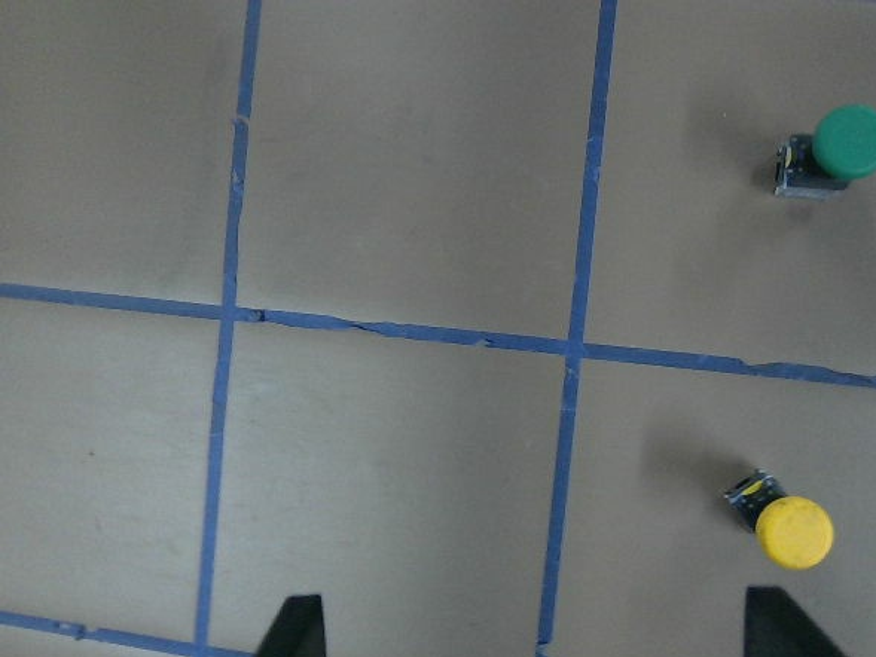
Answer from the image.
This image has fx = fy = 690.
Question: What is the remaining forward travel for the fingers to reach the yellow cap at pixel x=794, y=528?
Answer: Still 0.20 metres.

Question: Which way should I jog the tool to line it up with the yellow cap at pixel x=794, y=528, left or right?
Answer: Right.

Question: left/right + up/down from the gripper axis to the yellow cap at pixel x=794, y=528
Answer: Move the gripper 0.15 metres right and 0.05 metres down.

